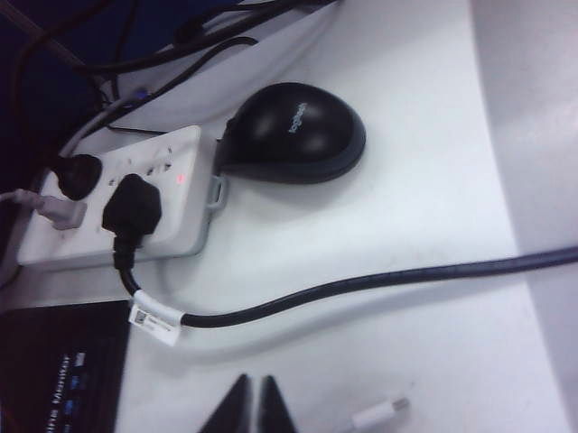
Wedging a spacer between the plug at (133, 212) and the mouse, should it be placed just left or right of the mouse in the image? left
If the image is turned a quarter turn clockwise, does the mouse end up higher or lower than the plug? lower
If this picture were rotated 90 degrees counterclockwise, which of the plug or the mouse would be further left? the mouse
